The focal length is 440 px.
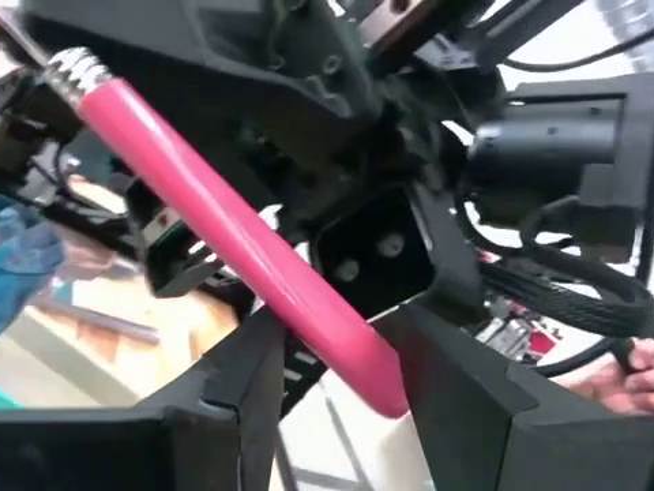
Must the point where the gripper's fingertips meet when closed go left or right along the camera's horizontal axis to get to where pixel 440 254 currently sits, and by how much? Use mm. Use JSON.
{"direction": "right", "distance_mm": 27}

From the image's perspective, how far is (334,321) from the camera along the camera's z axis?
9.4 cm

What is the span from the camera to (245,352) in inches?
3.01

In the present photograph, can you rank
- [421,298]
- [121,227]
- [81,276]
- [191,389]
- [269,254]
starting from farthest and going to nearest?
[121,227]
[81,276]
[421,298]
[269,254]
[191,389]

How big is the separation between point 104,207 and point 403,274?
0.552m

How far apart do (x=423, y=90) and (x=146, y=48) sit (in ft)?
0.322

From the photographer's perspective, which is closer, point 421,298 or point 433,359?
point 433,359

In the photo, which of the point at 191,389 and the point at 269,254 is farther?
the point at 269,254

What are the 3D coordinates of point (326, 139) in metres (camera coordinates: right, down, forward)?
(0.000, -0.030, 0.128)

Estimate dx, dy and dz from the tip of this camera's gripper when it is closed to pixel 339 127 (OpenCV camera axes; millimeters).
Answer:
(-3, -53, 16)

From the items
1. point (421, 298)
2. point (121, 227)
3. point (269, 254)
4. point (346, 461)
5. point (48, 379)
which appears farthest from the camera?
point (346, 461)

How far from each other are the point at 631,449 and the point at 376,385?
61mm

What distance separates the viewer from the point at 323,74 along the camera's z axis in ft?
0.423

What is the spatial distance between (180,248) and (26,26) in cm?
12.5

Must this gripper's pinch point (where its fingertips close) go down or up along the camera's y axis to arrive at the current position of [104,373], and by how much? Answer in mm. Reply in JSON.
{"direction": "down", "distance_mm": 92}

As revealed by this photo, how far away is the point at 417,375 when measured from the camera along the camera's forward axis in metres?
0.090

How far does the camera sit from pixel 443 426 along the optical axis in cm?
7.9

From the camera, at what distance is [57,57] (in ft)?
0.298

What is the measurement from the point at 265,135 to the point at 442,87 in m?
0.073

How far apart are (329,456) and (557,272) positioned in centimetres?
220.7

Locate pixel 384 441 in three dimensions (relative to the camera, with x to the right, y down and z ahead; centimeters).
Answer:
(35.0, 119.0, 268.0)

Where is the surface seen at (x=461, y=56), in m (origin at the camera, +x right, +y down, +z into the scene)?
(0.046, -0.064, 0.152)

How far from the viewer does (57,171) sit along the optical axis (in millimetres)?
532

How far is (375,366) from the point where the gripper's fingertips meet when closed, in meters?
0.016

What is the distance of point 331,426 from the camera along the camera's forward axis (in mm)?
2397

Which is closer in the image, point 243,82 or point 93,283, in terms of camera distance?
point 243,82

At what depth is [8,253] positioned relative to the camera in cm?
28.7
